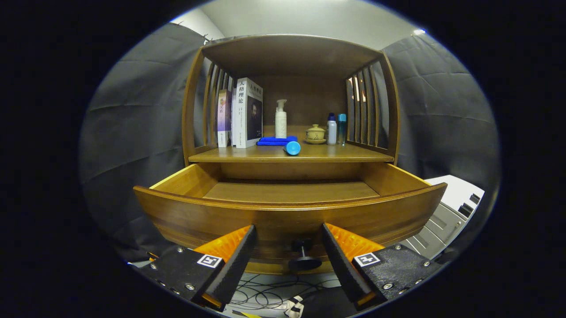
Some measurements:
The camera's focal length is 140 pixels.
* **the saucer at <315, 142> range from camera (mm):** 541
* **the blue cylinder at <292, 148> z distance from camera (mm):** 324
* **depth of the wooden cabinet at <190, 110> (mm):** 290
* **front-most of the spot at <319, 212>, the folded blue cloth at <274, 141>:** spot at <319, 212>
